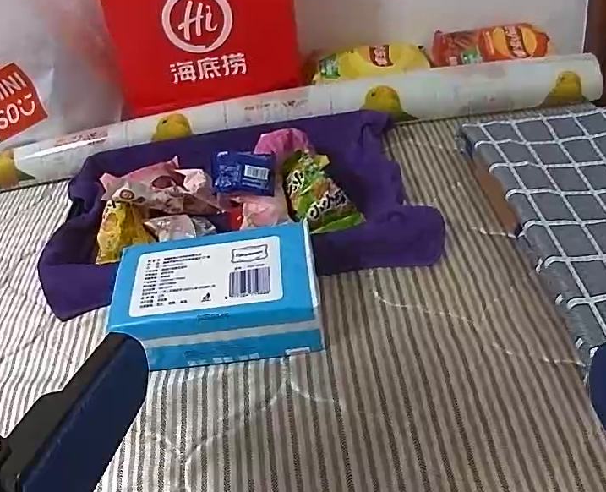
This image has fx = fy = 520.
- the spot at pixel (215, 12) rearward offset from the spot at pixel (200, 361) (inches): 6.4
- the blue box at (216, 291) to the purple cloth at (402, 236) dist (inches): 6.4
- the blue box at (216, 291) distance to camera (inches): 14.5
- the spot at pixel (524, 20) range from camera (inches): 27.0
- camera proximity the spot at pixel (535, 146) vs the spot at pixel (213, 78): spot at pixel (535, 146)
